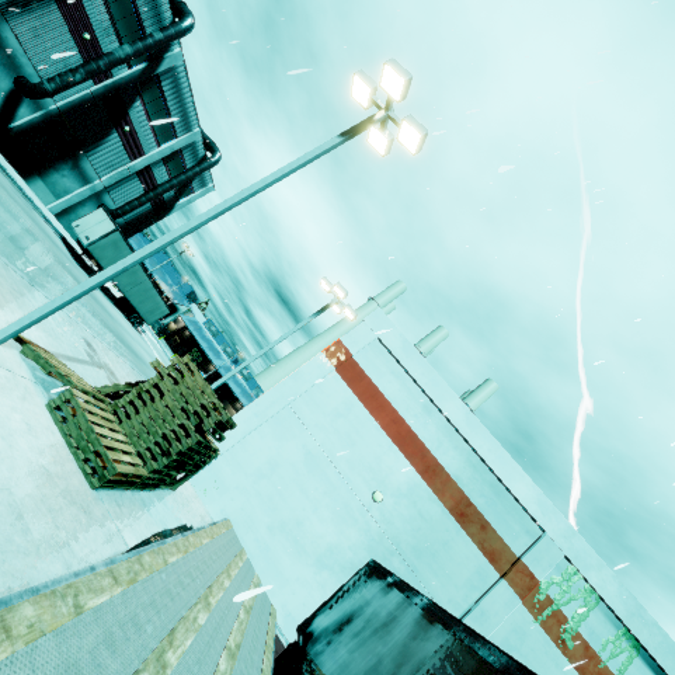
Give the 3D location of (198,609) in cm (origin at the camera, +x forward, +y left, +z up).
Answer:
(472, 145, -278)

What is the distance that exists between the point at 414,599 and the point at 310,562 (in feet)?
31.1

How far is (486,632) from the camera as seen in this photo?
682 inches

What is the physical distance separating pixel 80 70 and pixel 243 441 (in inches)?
1029

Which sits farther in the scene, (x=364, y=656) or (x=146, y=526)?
(x=146, y=526)

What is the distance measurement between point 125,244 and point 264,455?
24.1 meters

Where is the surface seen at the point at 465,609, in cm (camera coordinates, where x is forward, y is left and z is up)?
(1767, -460, -995)

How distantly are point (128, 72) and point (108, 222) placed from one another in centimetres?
1098

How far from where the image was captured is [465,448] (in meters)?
19.6

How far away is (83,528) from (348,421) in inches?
523

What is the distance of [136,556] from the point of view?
384 cm

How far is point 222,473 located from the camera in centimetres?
1816

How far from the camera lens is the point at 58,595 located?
247 centimetres

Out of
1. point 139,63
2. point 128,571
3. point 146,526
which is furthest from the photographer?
point 139,63

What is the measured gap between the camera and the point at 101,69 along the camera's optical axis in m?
27.3

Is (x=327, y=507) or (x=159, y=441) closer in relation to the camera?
(x=159, y=441)

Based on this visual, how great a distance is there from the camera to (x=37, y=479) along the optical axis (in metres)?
6.39

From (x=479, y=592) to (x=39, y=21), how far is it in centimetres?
3715

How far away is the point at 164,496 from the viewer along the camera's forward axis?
12.7 metres

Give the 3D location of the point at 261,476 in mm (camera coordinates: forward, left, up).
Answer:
(18296, 3126, -5525)

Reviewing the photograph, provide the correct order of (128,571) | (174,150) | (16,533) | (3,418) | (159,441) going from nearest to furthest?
1. (128,571)
2. (16,533)
3. (3,418)
4. (159,441)
5. (174,150)

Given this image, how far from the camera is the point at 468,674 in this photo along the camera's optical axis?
19.5 feet

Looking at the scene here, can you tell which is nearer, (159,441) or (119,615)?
(119,615)
